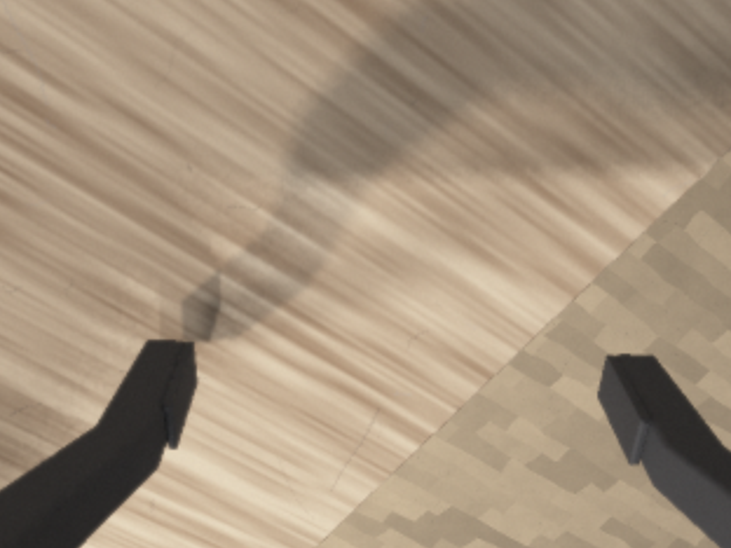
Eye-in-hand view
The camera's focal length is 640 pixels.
- What's the distance from my viewpoint to pixel (92, 270)? Give it in cm. Answer in a sentence.
- The range from the camera to pixel (92, 270) is 11.7 cm.
- distance from camera to pixel (76, 209)? Give it in cm. Answer in a sentence.
- Pixel (76, 209) has a depth from the camera of 11.1 cm.
- Does pixel (352, 221) sit beyond the 7 cm mark from the camera?
- yes
- From the camera's point of view, which is nearer: pixel (190, 78) or pixel (556, 307)? Answer in a sentence.
- Between pixel (190, 78) and pixel (556, 307), the one that comes first in depth is pixel (190, 78).
- Pixel (556, 307) from pixel (352, 221), distance? Give it in cm. Answer in a sentence.
- Going straight from pixel (556, 307) to pixel (352, 221) covers 4.4 cm.
- I want to know how far pixel (76, 209) is from pixel (190, 78). Give it in cm. Answer in a sentence.
- The straight-line distance between pixel (76, 209) and pixel (190, 78) is 3.2 cm.
- Need depth of pixel (373, 228) from the camera. Give it in cm. Answer in a sentence.
- The z-distance from the camera to pixel (373, 228) is 11.7 cm.
- Could you tell me how far apart pixel (333, 17) and pixel (373, 228) really are? Give it in cm. Answer in a sentence.
- From pixel (333, 17) to pixel (373, 228) it is 3.8 cm.
